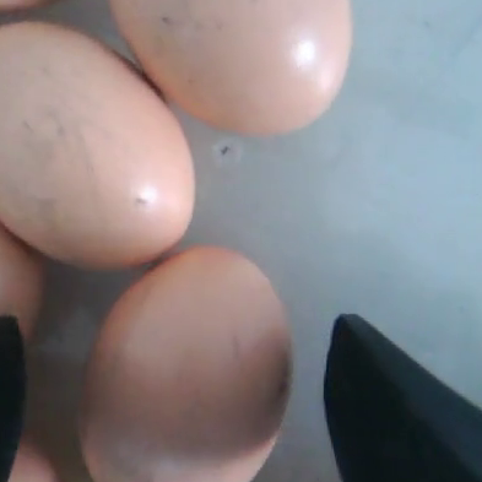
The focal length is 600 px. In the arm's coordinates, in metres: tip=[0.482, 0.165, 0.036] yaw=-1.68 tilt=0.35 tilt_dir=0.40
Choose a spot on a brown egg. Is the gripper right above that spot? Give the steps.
Brown egg: at (187, 383)
Spot straight below the gripper: (176, 358)
Error right in the picture ≈ 0.004 m
Error up in the picture ≈ -0.001 m
Picture right, in the arm's axes = (cos(yaw), sin(yaw)) = (cos(-1.68), sin(-1.68)) = (-0.109, -0.994)
Picture up, in the arm's axes = (-sin(yaw), cos(yaw)) = (0.994, -0.109)
Move = error right × picture right + error up × picture up = 0.004 × (-0.109, -0.994) + (-0.001) × (0.994, -0.109) = (-0.001, -0.004) m
Target = tip + move = (0.482, 0.165) + (-0.001, -0.004) = (0.481, 0.161) m
Distance to move = √((-0.001)² + (-0.004)²) = 0.004 m
Lined up (within 0.02 m)? 0.004 < 0.02, so yes
